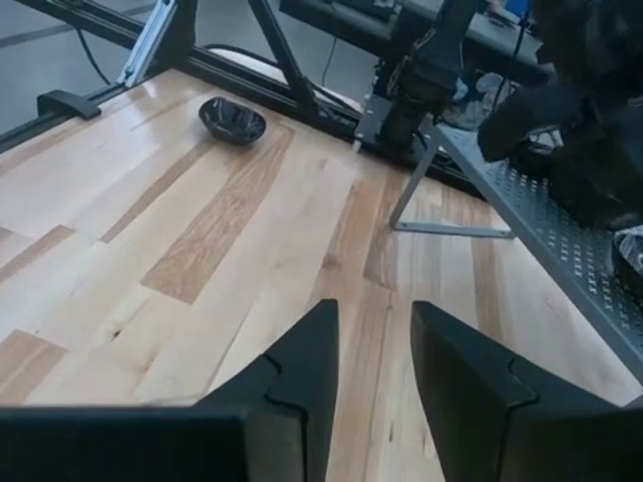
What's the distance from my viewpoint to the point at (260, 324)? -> From the viewpoint of this photo, the point at (260, 324) is 36.2 centimeters away.
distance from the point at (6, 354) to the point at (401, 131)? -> The point at (6, 354) and the point at (401, 131) sit about 55.3 centimeters from each other.
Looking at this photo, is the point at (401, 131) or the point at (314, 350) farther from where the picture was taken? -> Seen from the camera, of the point at (401, 131) and the point at (314, 350) the further one is the point at (401, 131).
